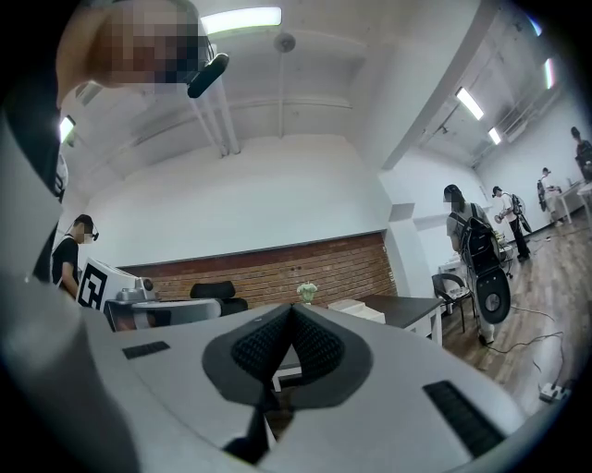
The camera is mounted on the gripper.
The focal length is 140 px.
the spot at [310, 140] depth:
1.89 metres.
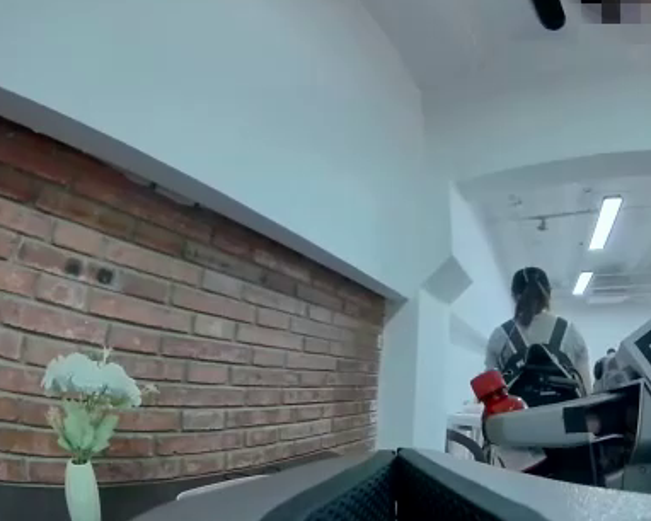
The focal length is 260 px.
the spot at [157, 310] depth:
0.59 metres.
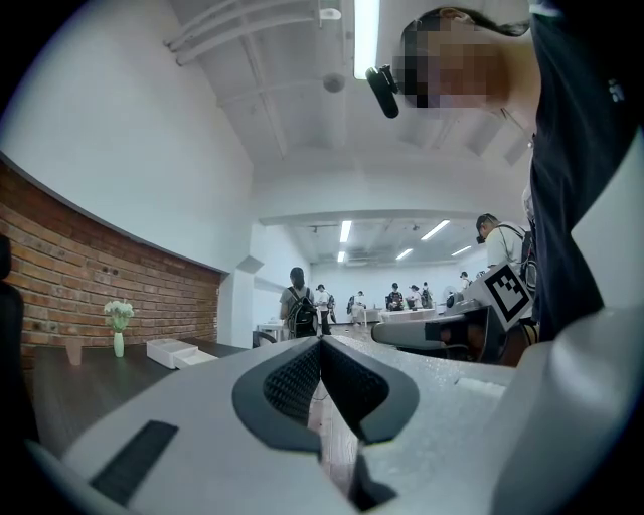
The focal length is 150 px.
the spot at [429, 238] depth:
4.52 metres.
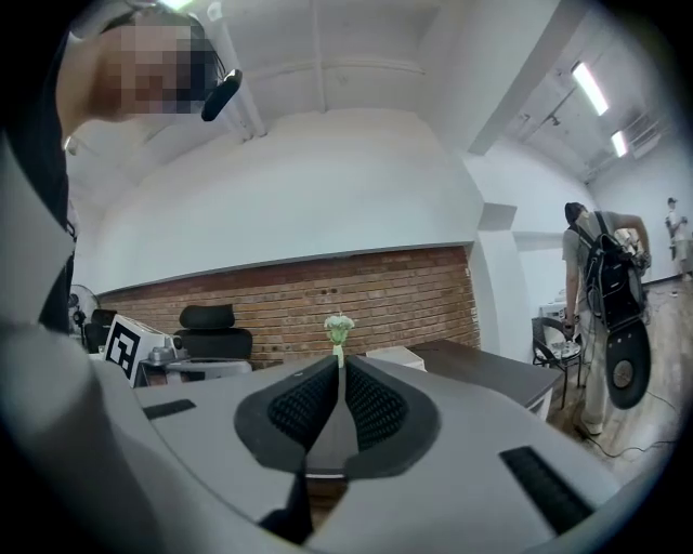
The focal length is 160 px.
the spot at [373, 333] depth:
1.06 metres.
